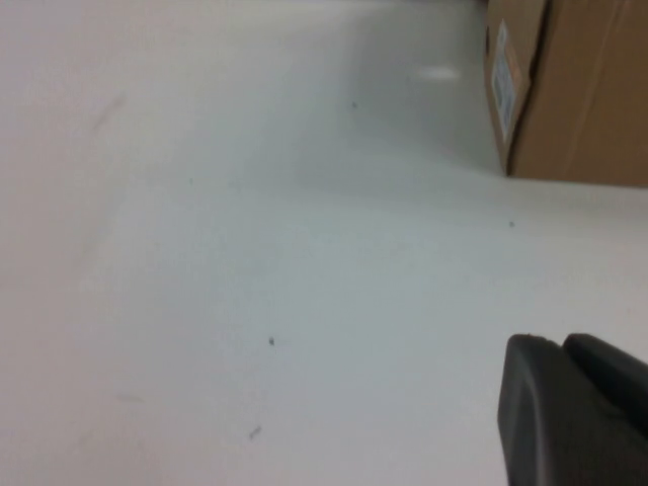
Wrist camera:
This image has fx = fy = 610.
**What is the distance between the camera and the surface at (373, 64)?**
21.0 in.

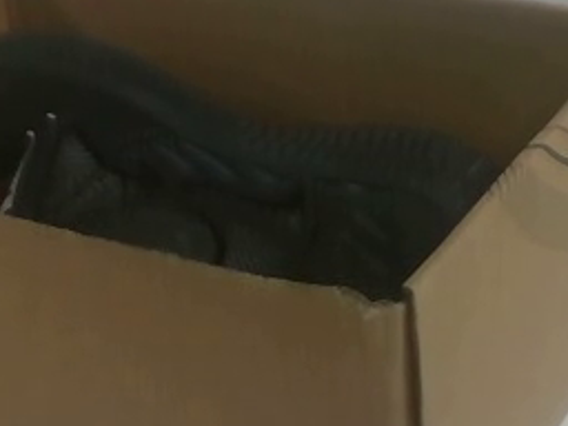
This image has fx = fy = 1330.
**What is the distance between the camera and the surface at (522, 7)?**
20.1 in.

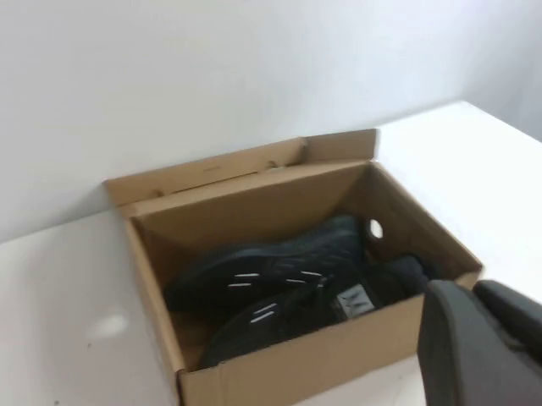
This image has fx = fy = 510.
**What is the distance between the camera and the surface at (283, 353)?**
17.7 in.

